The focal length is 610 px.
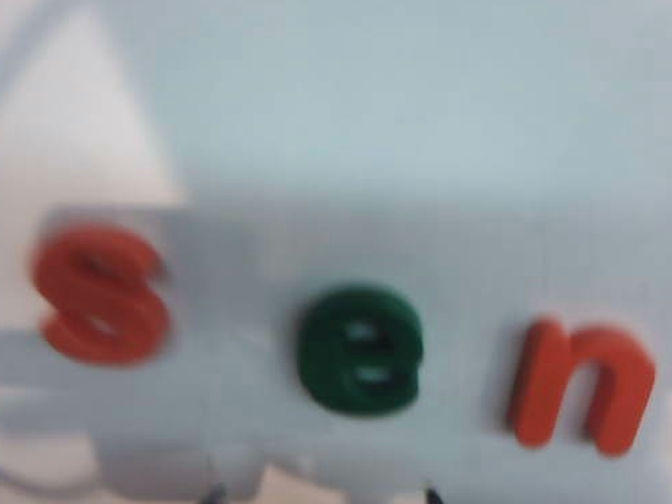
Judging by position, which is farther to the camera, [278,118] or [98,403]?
[98,403]

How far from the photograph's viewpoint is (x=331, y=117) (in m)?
0.094

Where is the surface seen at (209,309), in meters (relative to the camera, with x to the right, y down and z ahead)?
(-0.022, 0.010, 0.111)

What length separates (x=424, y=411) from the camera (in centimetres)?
11.8

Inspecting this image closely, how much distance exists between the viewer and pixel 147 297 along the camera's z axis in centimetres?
10.7

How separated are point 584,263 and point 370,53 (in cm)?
5.0

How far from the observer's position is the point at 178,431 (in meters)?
0.123

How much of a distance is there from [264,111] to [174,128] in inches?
0.56

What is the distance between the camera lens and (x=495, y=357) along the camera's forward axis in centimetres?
11.1

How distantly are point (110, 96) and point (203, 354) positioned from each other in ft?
0.155

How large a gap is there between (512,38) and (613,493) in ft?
0.307

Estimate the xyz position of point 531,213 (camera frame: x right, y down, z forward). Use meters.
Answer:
(0.032, -0.006, 0.099)

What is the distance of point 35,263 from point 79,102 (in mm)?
27

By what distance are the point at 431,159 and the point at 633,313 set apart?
0.046 m

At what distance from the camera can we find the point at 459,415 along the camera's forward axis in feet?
0.385

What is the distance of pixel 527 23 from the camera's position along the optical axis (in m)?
0.086

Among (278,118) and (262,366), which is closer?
(278,118)

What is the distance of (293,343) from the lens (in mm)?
113

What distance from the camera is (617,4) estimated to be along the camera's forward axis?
0.276 feet

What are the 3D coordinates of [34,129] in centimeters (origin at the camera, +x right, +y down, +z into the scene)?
(-4.6, -1.9, 9.8)

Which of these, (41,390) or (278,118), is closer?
(278,118)
